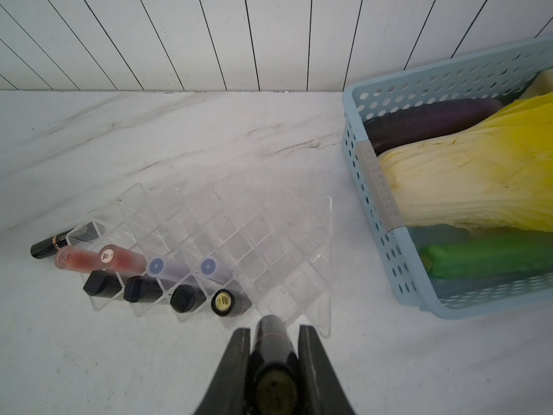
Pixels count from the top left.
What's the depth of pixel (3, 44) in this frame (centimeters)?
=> ~35.8 cm
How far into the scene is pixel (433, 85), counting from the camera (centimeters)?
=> ~25.3 cm
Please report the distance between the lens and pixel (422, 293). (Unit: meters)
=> ~0.167 m
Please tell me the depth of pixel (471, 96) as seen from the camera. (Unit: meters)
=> ~0.281 m
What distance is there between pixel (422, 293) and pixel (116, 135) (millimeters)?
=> ~435 mm
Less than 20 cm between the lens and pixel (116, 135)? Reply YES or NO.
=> NO
